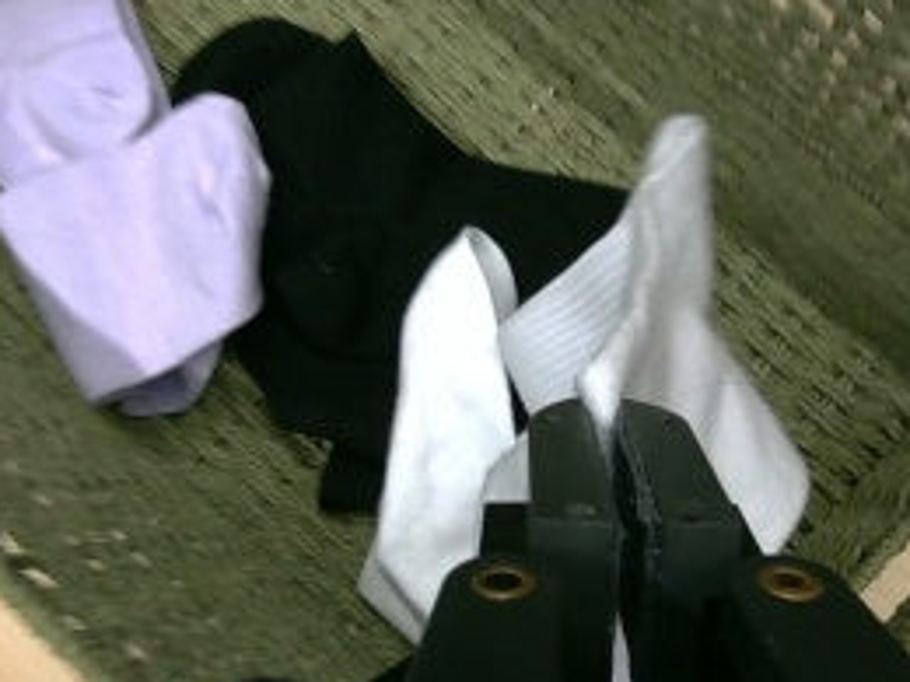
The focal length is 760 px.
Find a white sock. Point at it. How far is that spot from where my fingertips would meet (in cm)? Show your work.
Where the fingertips would meet: pixel (594, 460), depth ≈ 11.2 cm
White sock: pixel (131, 229), depth ≈ 25.6 cm
Forward = object depth − fingertip depth = 25.6 − 11.2 = 14.4 cm
Right of the fingertips ≈ -14.5 cm
Down from the fingertips ≈ -7.0 cm
Straight-line distance = √(forward² + right² + down²) = √(14.4² + (-14.5)² + (-7.0)²) = 21.6 cm
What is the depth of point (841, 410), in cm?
27.6
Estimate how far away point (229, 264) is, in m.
0.25
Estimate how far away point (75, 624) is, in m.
0.17
